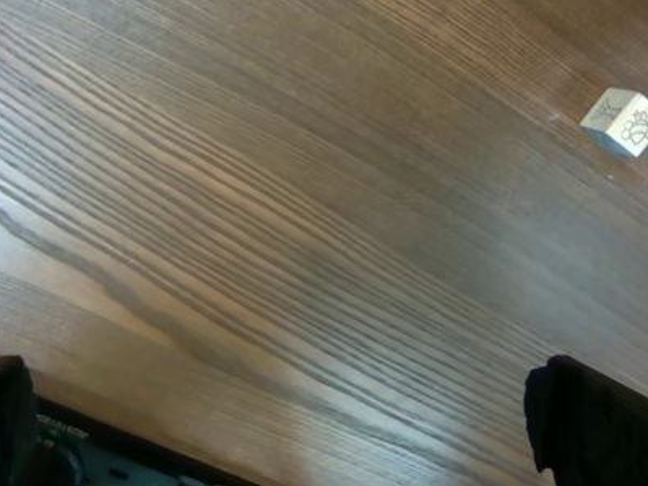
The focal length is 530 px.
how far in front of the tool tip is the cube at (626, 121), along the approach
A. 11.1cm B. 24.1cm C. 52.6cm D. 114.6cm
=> B. 24.1cm
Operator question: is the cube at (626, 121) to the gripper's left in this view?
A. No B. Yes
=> A. No
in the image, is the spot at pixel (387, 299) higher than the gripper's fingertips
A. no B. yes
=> B. yes
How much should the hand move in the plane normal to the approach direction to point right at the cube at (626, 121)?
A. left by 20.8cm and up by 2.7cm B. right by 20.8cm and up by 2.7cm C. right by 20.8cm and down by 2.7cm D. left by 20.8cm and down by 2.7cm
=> C. right by 20.8cm and down by 2.7cm
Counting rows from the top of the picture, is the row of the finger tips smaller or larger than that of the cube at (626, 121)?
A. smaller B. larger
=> B. larger
